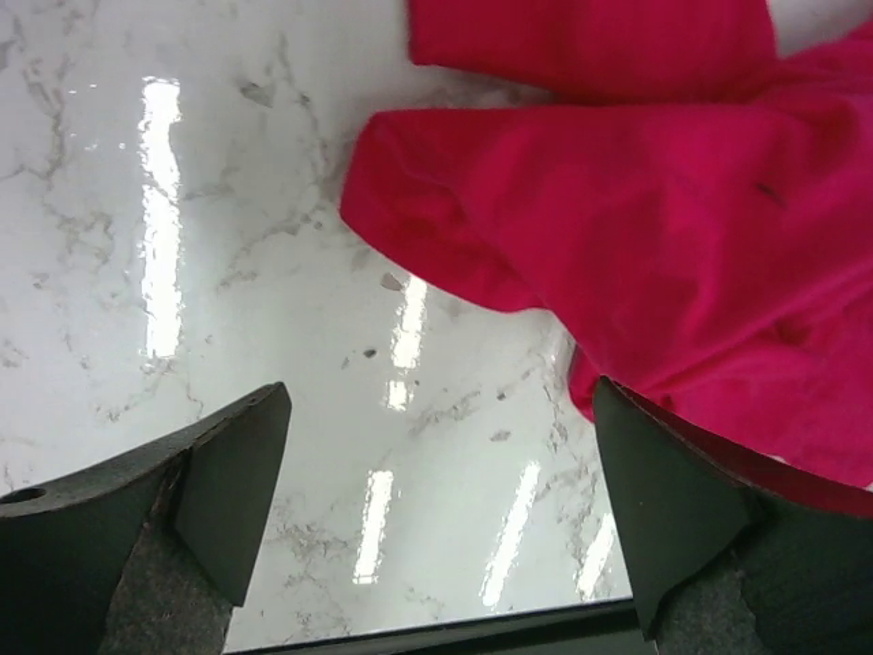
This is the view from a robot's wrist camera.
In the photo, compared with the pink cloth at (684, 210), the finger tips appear lower.
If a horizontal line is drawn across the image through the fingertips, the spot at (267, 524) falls below it.
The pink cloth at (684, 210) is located 108 millimeters from the end effector's fingertips.
